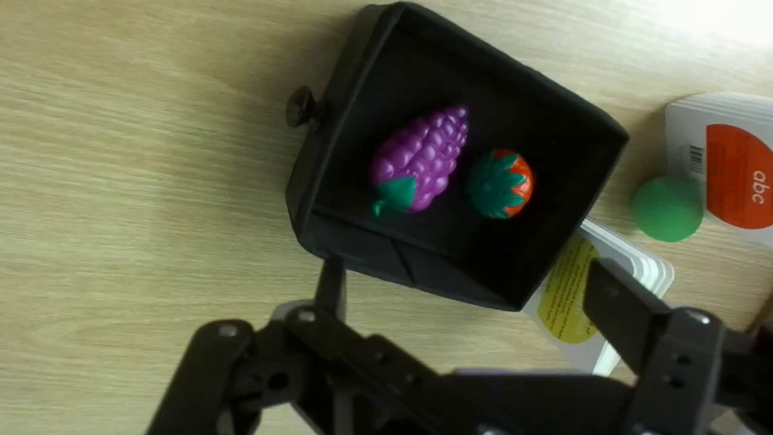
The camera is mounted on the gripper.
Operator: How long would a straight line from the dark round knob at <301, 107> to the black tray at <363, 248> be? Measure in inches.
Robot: about 4 in
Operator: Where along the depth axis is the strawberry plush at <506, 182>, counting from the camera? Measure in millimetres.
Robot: about 286 mm
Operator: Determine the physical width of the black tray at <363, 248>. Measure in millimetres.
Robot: about 183 mm
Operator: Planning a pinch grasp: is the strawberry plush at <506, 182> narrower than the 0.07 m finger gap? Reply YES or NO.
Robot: YES
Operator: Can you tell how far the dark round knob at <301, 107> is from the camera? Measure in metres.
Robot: about 0.23 m
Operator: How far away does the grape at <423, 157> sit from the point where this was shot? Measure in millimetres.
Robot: about 266 mm
